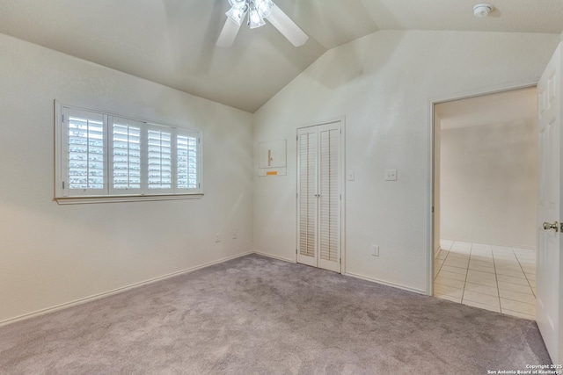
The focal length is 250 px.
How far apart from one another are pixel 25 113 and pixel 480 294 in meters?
4.79

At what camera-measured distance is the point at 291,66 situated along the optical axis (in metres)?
3.54

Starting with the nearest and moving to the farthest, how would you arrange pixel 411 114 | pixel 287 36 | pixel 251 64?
pixel 287 36 < pixel 411 114 < pixel 251 64

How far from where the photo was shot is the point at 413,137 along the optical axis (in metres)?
2.77

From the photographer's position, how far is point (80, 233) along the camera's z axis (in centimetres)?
254

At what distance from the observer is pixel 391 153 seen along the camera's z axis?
115 inches

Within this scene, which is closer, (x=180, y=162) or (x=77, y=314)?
(x=77, y=314)

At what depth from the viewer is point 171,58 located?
2.79m

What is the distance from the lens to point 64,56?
2.42 meters

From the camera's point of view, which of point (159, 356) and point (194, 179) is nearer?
point (159, 356)

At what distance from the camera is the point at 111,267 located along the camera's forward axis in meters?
2.74

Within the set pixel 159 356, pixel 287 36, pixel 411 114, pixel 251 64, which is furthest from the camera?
pixel 251 64

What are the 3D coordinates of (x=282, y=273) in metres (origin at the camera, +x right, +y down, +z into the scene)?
(0.02, 1.15, 3.37)

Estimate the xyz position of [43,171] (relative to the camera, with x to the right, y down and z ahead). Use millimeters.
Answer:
(-2191, -146, 2320)

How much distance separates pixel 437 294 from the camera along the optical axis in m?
2.72

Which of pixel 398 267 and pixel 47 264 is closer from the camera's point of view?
pixel 47 264

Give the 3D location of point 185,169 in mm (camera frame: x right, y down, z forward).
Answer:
(-1309, -239, 3426)

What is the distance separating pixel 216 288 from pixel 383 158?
2.45 meters

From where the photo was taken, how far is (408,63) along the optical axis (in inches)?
110

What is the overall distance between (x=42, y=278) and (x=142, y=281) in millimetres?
917

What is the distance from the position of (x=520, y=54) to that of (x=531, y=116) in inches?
134

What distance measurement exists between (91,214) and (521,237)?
677 cm

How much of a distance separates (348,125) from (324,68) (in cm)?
91
